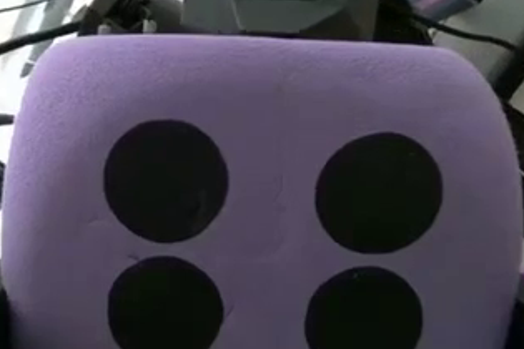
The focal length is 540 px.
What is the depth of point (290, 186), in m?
0.075
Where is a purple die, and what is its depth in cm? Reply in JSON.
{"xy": [262, 258], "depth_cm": 7.7}
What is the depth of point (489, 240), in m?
0.075
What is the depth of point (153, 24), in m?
0.267
